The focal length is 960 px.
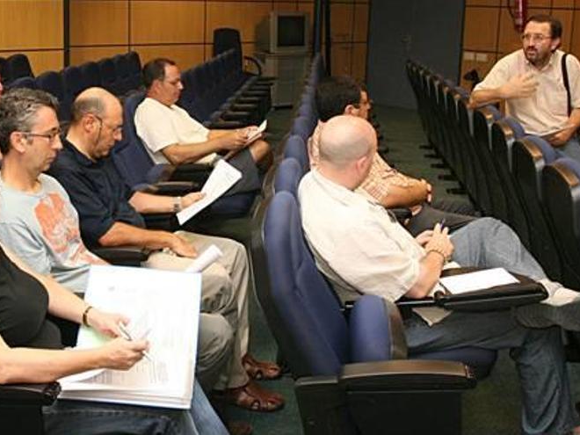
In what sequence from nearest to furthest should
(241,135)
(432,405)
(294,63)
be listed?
(432,405) → (241,135) → (294,63)

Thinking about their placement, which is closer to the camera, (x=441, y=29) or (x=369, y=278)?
(x=369, y=278)

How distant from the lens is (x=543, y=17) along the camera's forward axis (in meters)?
5.64

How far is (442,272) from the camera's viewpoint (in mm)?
2992

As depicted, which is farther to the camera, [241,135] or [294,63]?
[294,63]

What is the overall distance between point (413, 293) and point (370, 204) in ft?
1.10

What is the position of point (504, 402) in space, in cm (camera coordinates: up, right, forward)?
(-68, 79, 353)

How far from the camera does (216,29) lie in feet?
41.3

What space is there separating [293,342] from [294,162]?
107cm

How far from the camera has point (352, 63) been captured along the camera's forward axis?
1521 centimetres

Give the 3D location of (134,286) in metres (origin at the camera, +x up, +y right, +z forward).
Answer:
(-0.19, -0.42, 2.61)

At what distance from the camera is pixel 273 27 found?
13327 millimetres

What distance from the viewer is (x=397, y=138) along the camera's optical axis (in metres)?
11.3

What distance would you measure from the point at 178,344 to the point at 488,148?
2.82 metres

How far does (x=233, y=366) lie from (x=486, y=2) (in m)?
11.2

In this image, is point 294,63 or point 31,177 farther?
point 294,63

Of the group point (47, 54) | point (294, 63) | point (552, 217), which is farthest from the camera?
point (294, 63)

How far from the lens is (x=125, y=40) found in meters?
11.1

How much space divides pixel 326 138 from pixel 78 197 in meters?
1.10

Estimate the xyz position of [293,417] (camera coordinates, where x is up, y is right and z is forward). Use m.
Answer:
(-0.70, 0.01, 3.33)

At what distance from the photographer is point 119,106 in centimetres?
377

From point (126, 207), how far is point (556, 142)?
285cm

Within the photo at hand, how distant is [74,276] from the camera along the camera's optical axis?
311cm
